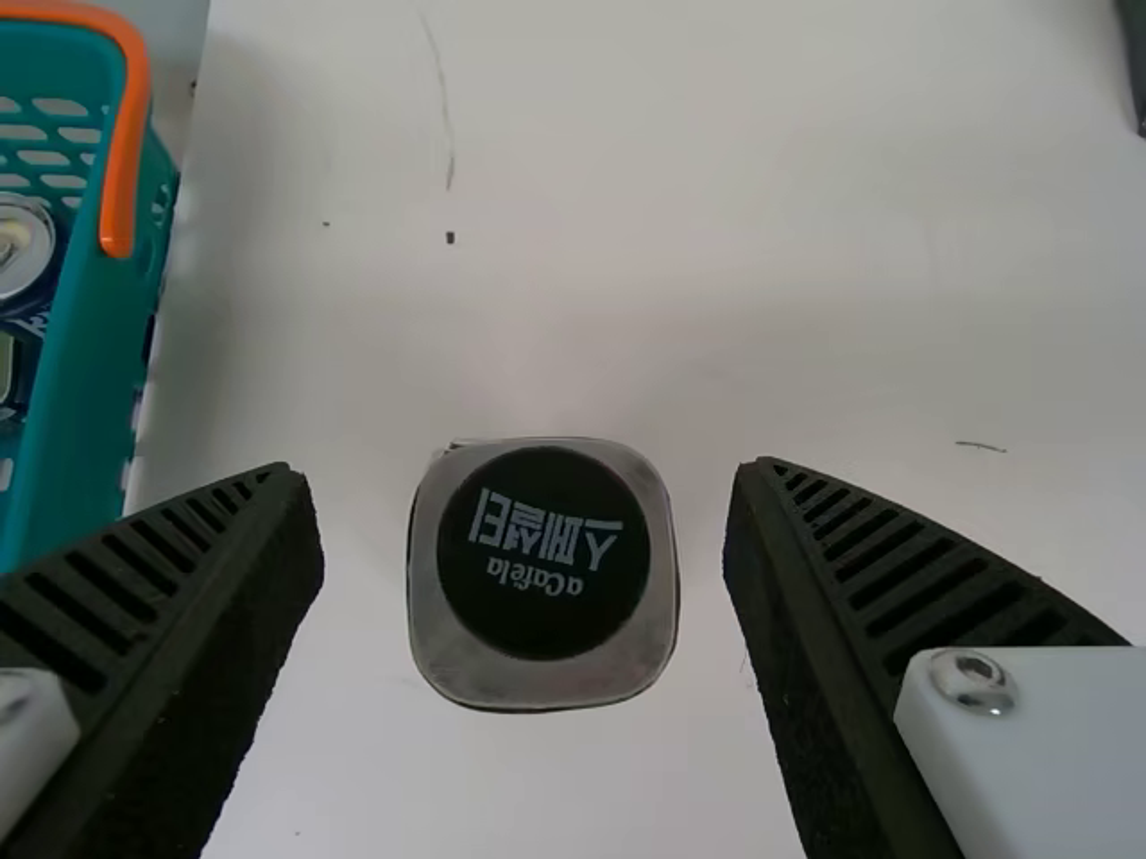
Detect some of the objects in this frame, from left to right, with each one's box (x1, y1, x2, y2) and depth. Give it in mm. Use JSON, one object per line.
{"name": "teal plastic basket", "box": [0, 0, 177, 574], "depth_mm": 359}
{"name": "beverage can", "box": [0, 193, 63, 342], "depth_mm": 302}

